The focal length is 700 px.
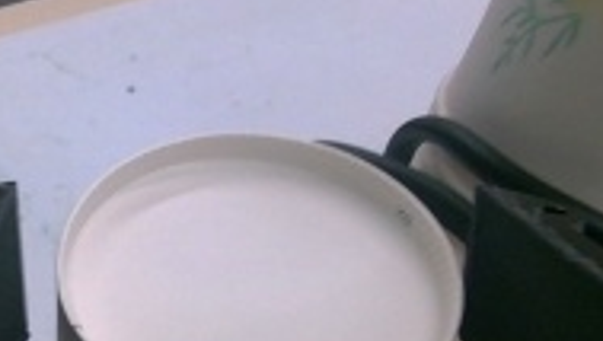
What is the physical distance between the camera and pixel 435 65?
0.439 m

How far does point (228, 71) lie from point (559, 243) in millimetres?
331

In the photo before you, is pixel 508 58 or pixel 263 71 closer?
pixel 508 58

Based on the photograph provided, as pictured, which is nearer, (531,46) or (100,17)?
(531,46)

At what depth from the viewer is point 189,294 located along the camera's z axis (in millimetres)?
86

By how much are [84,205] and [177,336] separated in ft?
0.080

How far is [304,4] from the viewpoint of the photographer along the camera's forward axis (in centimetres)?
48.2

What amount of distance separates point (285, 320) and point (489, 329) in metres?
0.031

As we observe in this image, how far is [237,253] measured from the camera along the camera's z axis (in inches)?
3.67

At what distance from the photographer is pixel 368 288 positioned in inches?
3.62

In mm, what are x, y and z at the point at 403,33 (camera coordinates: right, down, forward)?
(62, -86, 466)

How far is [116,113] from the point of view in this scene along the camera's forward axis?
359 mm

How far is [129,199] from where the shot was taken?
98 mm

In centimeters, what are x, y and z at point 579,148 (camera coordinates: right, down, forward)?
(4.9, -0.4, 13.6)

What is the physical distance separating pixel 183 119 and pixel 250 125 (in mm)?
35

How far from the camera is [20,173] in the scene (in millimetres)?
311

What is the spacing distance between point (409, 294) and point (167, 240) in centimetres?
3.2

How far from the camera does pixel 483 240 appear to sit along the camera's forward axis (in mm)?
103

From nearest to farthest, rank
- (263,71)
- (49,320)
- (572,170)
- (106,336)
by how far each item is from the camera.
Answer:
(106,336) → (572,170) → (49,320) → (263,71)

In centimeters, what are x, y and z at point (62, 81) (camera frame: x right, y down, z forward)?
(-13.4, -5.0, 37.5)

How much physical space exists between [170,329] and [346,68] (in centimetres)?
35.2

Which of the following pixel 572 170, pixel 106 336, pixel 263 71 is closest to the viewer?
pixel 106 336

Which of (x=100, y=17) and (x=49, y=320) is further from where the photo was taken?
(x=100, y=17)
